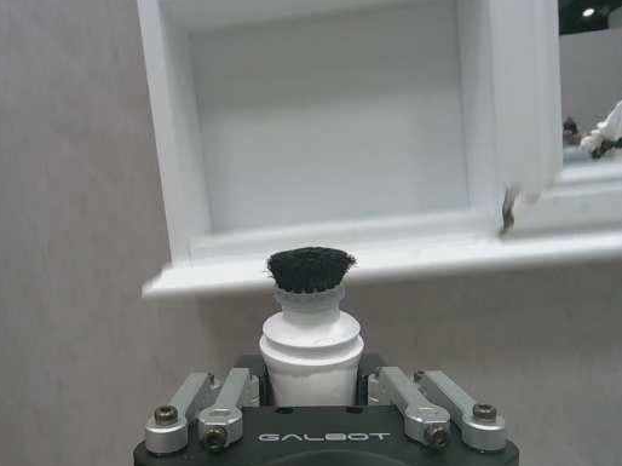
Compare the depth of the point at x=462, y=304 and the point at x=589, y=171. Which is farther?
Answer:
point at x=462, y=304
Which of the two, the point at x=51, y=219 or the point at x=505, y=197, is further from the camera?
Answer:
point at x=51, y=219
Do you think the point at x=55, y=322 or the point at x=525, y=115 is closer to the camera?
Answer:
point at x=525, y=115
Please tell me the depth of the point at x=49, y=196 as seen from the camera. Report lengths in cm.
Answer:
52.6
